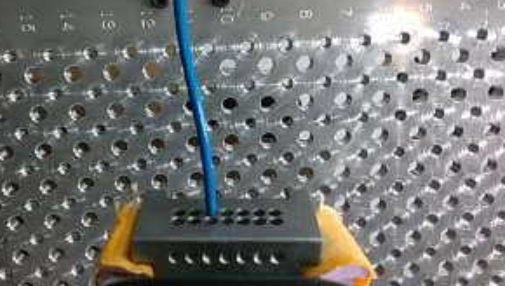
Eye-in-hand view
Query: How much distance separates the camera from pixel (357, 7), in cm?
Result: approx. 27.0 cm
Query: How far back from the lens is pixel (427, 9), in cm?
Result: approx. 27.3 cm
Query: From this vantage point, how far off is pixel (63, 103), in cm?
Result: approx. 26.9 cm
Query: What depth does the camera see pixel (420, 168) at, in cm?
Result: approx. 29.8 cm
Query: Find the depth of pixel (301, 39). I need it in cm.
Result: approx. 27.1 cm
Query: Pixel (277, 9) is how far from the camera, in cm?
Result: approx. 26.7 cm
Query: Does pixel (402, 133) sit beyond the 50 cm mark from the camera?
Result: no
